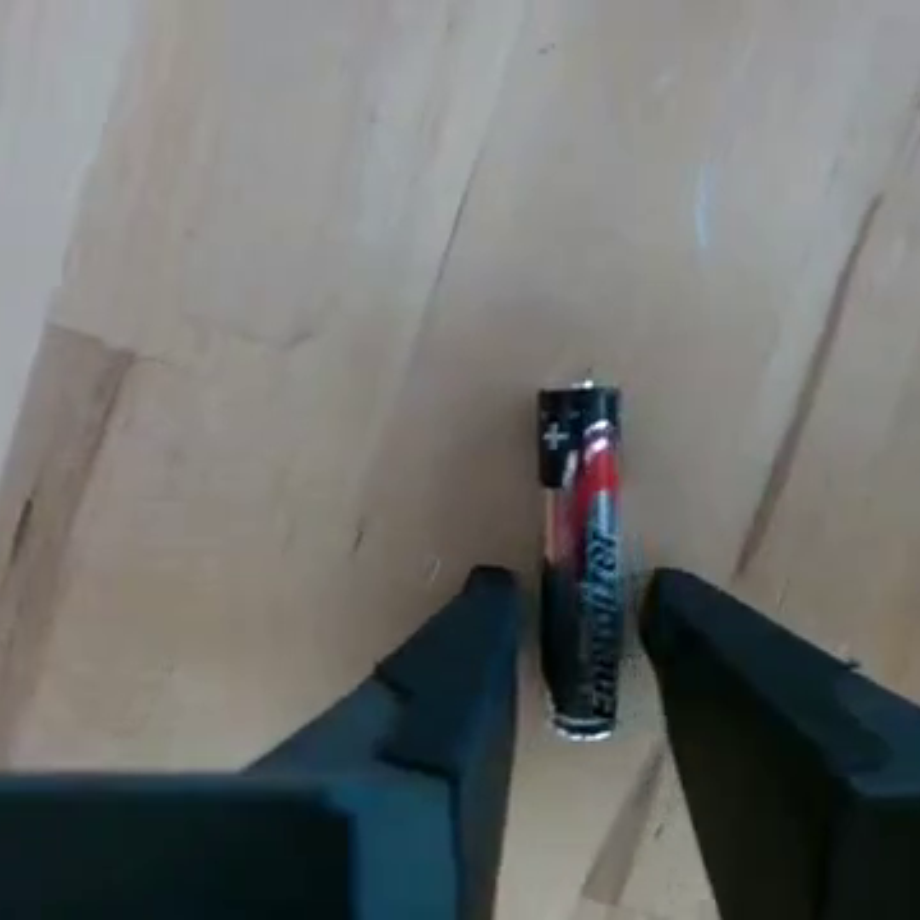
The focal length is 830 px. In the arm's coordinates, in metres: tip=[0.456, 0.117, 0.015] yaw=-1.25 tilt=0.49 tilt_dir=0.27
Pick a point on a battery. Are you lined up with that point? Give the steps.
Battery: pixel (581, 578)
Spot straight below the gripper: (593, 610)
Offset right in the picture ~ -0.004 m
Offset up in the picture ~ 0.003 m
Picture right, in the arm's axes = (cos(yaw), sin(yaw)) = (cos(-1.25), sin(-1.25)) = (0.315, -0.949)
Picture up, in the arm's axes = (-sin(yaw), cos(yaw)) = (0.949, 0.315)
Move = offset right * picture right + offset up * picture up = -0.004 * (0.315, -0.949) + 0.003 * (0.949, 0.315) = (0.002, 0.005) m
New position = tip + move = (0.456, 0.117) + (0.002, 0.005) = (0.458, 0.122) m
Distance to move = sqrt(0.002**2 + 0.005**2) = 0.005 m
Lined up (within 0.02 m)? 0.005 < 0.02, so yes
